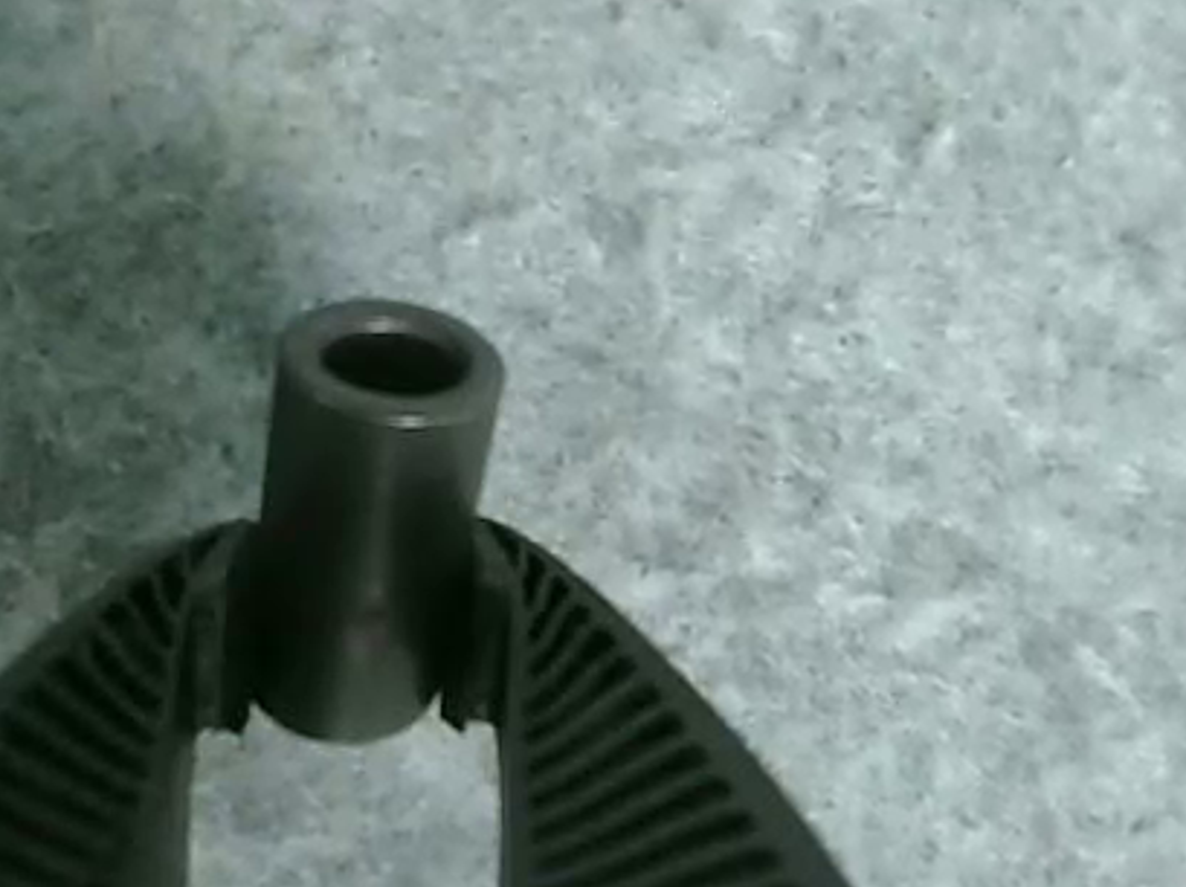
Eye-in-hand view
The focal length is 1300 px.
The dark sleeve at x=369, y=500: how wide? It measures about 1.8 centimeters.
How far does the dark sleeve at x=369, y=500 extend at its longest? Around 4.0 centimeters, longest side.
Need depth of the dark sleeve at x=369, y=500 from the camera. Somewhere near 10.8 centimeters.
